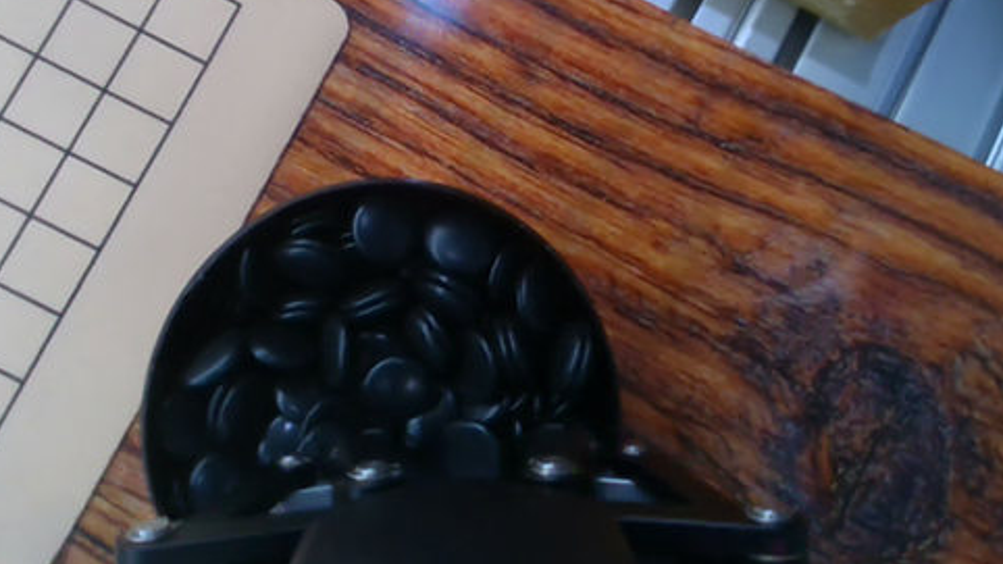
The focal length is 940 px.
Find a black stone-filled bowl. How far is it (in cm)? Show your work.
Position in the image: (381, 336)
Edges: (150, 370), (591, 307)
Apparent size = √((591 − 150)² + (370 − 307)²) = 445 px
True size ≈ 12.1 cm
Distance = focal length × true size ÷ apparent size = 940 × 12.1 ÷ 445 = 25.6 cm
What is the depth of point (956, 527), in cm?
31.6
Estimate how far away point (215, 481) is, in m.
0.254
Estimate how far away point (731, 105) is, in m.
0.327
